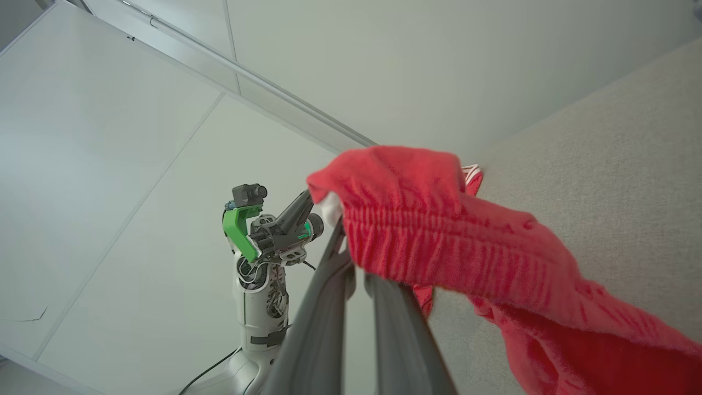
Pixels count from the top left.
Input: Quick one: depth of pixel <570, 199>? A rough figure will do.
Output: The camera is 29cm from pixel <570, 199>.
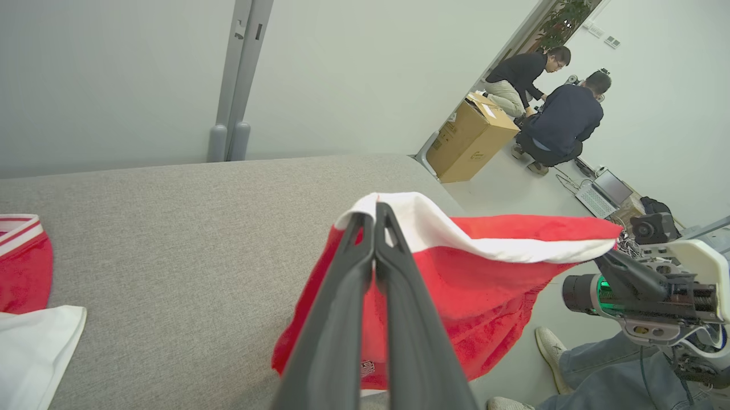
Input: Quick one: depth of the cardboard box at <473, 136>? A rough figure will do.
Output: The camera is 126cm from the cardboard box at <473, 136>.
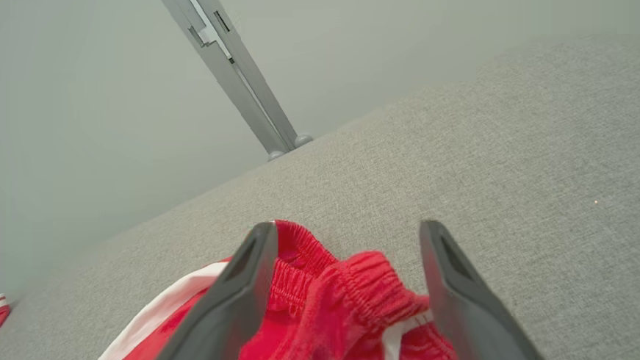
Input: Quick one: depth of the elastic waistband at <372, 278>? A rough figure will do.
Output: The camera is 13cm from the elastic waistband at <372, 278>.
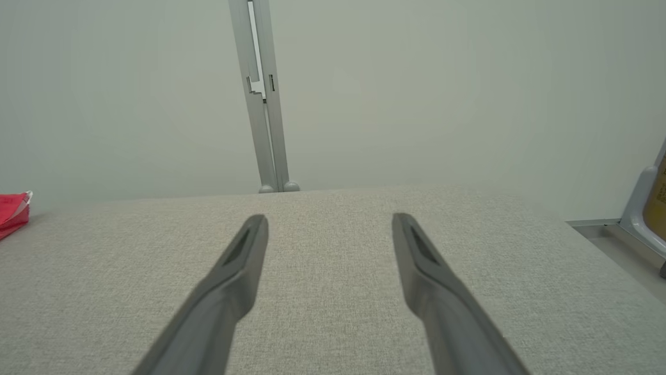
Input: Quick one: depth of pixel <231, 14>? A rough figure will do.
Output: The camera is 62cm from pixel <231, 14>.
